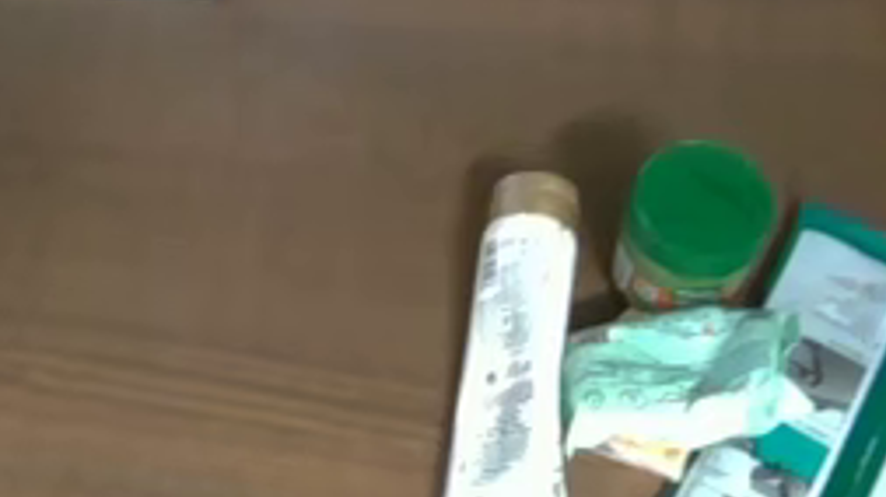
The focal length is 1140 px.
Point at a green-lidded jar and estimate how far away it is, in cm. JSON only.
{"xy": [702, 204], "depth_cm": 54.6}
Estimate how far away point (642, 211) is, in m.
0.548
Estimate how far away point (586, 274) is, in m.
0.624
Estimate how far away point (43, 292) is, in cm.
65.2
